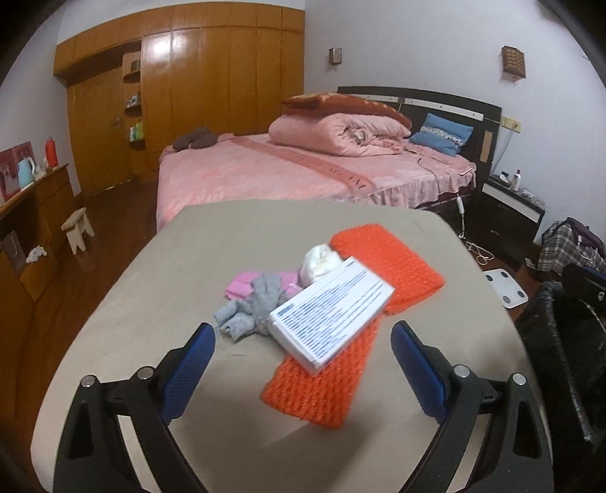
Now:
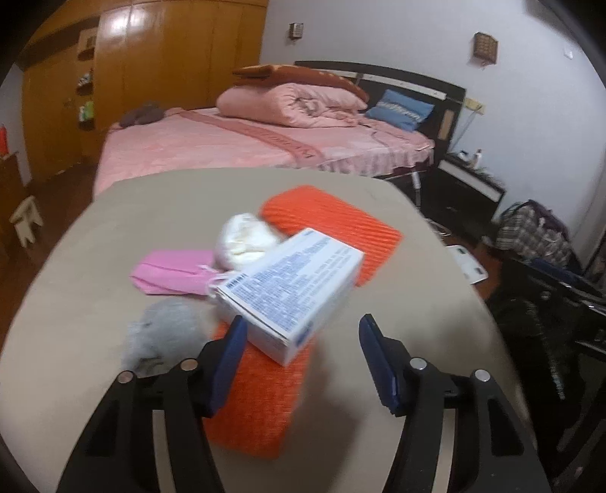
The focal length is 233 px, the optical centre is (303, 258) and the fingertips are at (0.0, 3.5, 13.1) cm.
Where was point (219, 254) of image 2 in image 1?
[304, 275]
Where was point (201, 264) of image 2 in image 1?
[289, 283]
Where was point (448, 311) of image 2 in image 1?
[485, 335]
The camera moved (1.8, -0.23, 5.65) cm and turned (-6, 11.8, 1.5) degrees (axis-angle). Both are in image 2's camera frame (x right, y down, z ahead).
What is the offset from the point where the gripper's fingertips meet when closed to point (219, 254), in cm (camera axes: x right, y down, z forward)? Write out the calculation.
Same point in image 1: (304, 275)
Lens distortion: too large to triangulate
Estimated depth ≈ 17.4 cm
Right of the camera ≈ -6.5 cm
Down from the camera ≈ -0.3 cm
Offset = (right, down, depth) − fingertips = (-6.5, -0.3, 17.4) − (0.0, 3.5, 13.1) = (-6.5, -3.8, 4.3) cm
Between the fingers? no
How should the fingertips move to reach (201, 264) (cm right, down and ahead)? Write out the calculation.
Same point in image 1: (289, 283)
Lens distortion: too large to triangulate
Estimated depth ≈ 17.0 cm
Right of the camera ≈ -8.0 cm
Down from the camera ≈ 0.5 cm
Offset = (right, down, depth) − fingertips = (-8.0, 0.5, 17.0) − (0.0, 3.5, 13.1) = (-8.0, -3.0, 3.9) cm
Between the fingers? no
